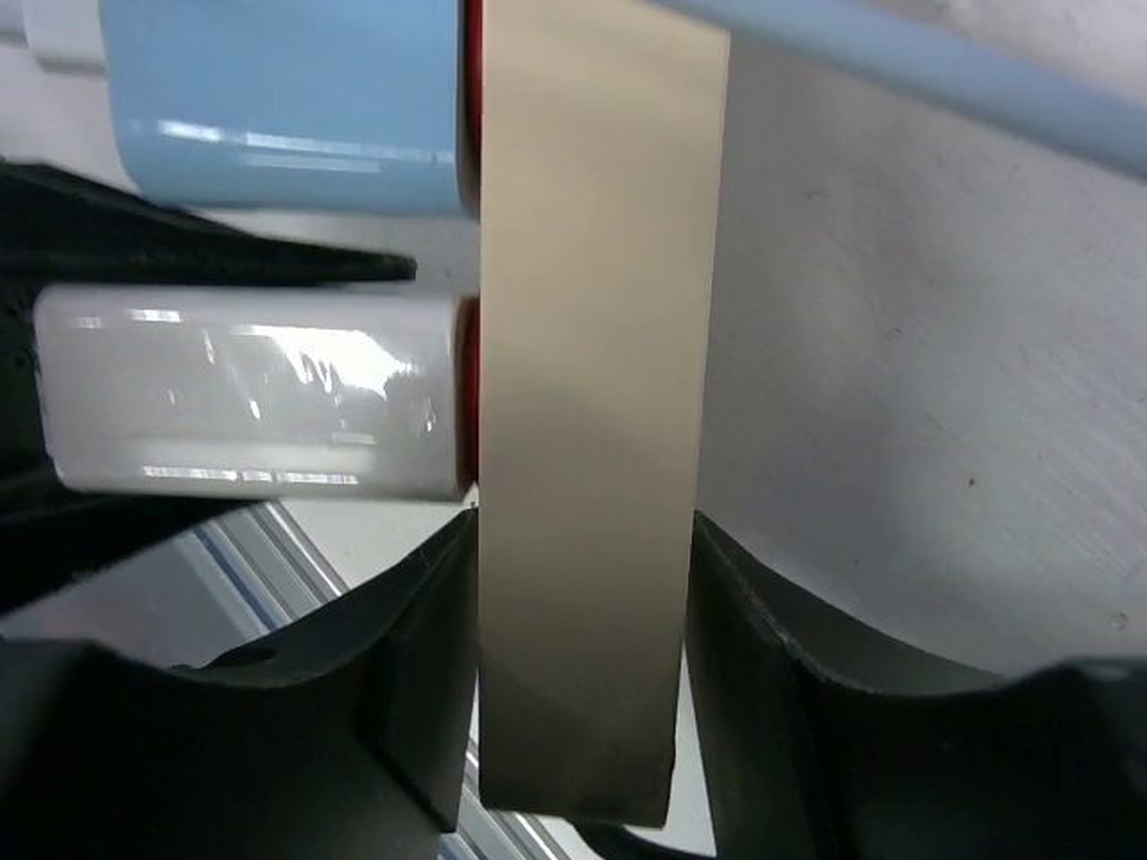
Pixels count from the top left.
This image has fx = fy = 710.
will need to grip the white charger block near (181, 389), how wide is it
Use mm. Looks like 29mm.
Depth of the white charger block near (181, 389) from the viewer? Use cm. I'd say 9cm.
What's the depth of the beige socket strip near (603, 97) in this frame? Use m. Roughly 0.08m from the viewpoint.
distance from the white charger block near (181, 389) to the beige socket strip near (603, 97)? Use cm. About 7cm apart.
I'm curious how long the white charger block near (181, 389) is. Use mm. I'd say 57mm.
